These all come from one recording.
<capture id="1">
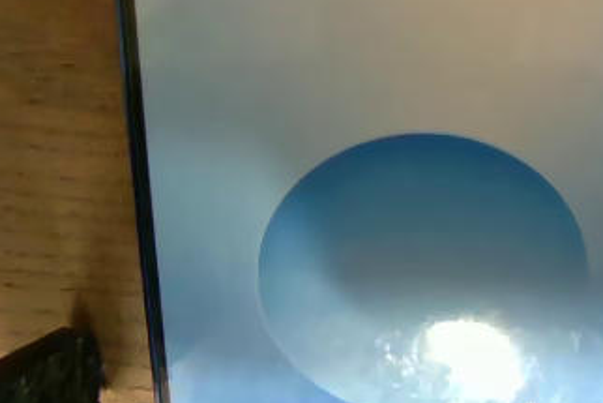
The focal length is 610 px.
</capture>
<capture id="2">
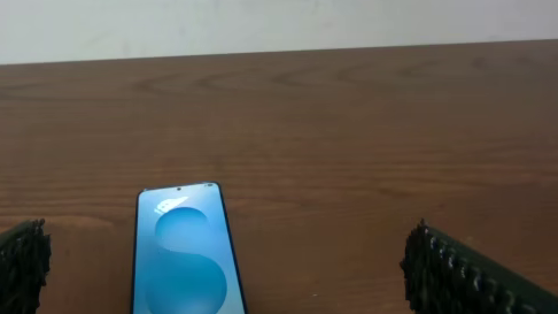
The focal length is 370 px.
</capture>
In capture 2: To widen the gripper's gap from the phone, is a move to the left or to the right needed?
right
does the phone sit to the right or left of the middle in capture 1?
right
